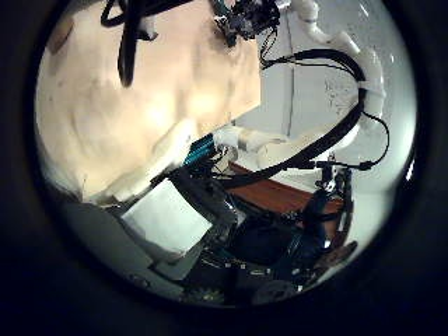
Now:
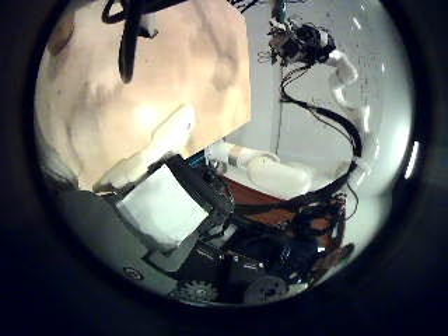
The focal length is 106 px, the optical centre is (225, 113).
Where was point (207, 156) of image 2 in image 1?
[216, 140]
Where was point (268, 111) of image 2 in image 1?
[278, 95]
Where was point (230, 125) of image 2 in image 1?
[238, 111]
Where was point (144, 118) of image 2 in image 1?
[147, 100]
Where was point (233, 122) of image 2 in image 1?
[241, 107]
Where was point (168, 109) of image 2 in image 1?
[172, 90]
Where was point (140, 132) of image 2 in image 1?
[143, 115]
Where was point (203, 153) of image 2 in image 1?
[212, 137]
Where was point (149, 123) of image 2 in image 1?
[152, 106]
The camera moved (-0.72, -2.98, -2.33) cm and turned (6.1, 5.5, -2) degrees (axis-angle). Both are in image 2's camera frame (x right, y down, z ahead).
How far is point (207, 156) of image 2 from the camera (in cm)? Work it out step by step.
In image 1: (216, 140)
Lens distortion: small
With the camera's turn undone = (216, 140) rotated by (-6.1, -5.5, 2) degrees = (204, 152)
Disparity in y = 152 − 156 = -4 px, too small to triangulate
Estimated depth ≈ 48.3 cm
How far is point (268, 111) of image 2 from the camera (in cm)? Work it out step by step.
In image 1: (278, 95)
Lens distortion: small
With the camera's turn undone = (278, 95) rotated by (-6.1, -5.5, 2) degrees = (266, 109)
Disparity in x = 266 − 268 = -2 px, too small to triangulate
Estimated depth ≈ 117.7 cm
